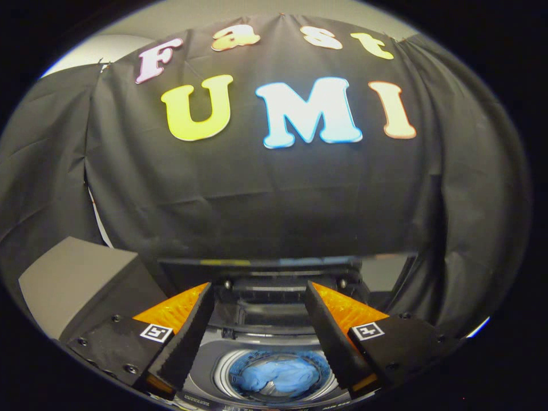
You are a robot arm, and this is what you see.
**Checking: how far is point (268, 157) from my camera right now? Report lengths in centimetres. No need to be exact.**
66 cm.

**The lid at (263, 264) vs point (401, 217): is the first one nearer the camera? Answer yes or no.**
Yes.

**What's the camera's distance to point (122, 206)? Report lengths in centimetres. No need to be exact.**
64 cm.

